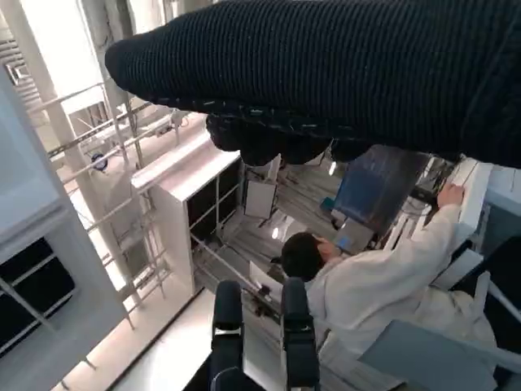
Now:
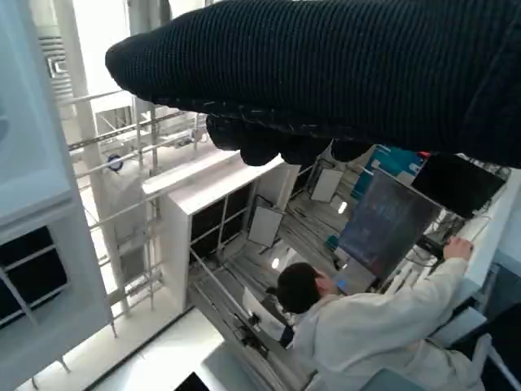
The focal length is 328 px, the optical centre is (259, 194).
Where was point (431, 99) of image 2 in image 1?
on the gripper
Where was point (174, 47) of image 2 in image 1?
on the gripper
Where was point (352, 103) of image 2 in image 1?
on the gripper
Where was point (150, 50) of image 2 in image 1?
on the gripper
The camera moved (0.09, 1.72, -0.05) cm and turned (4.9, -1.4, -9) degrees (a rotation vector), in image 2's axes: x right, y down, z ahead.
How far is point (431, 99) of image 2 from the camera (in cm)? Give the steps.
In image 1: it moves with the camera, so can't triangulate
Depth by eye ≈ 5.4 cm
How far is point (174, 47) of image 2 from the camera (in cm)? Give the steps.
In image 1: it moves with the camera, so can't triangulate
Depth by eye ≈ 7.3 cm
